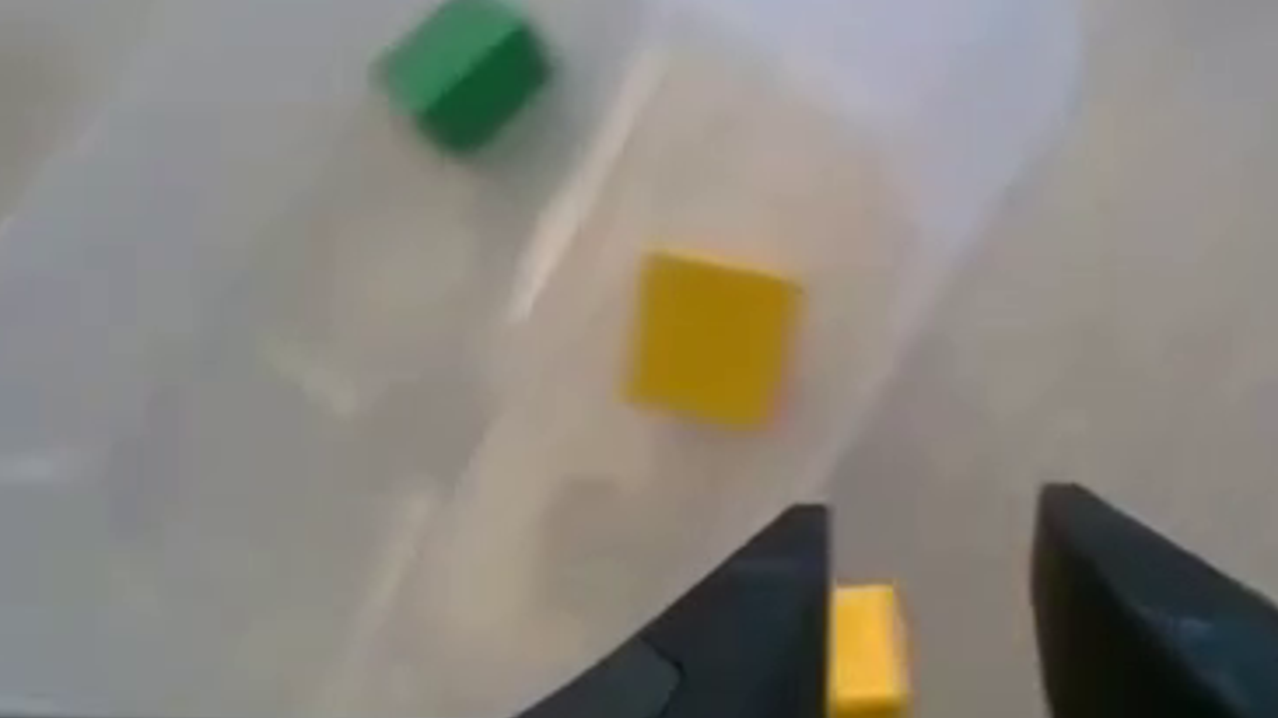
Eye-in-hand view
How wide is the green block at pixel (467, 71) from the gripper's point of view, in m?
0.030 metres.
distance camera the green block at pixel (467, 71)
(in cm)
22.7 centimetres.
